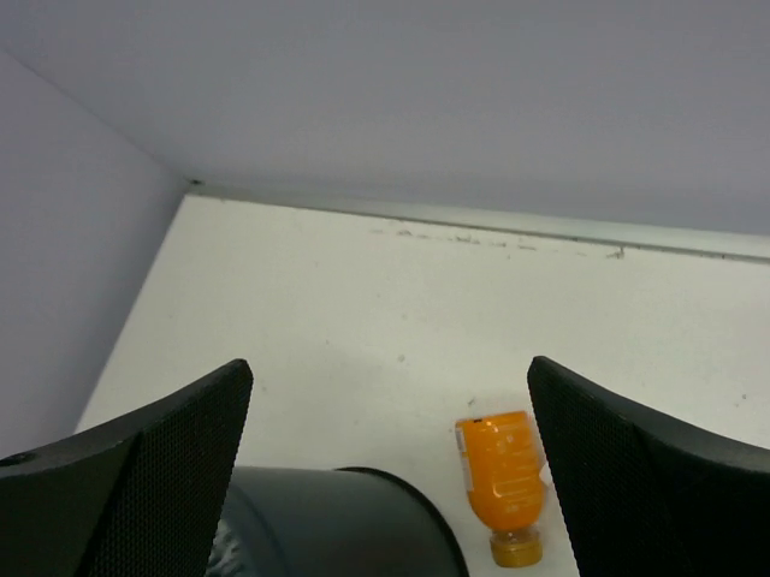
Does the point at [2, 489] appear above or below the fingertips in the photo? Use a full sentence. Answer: The point at [2, 489] appears below the fingertips in the photo.
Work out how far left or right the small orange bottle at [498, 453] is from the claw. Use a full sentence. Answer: Laterally, the small orange bottle at [498, 453] lies away from the gripper tips by 8.4 cm to the right.
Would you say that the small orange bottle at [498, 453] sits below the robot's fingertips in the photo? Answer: Yes.
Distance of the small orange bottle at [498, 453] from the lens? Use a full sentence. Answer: Measured from the camera, the small orange bottle at [498, 453] is 37.5 cm away.
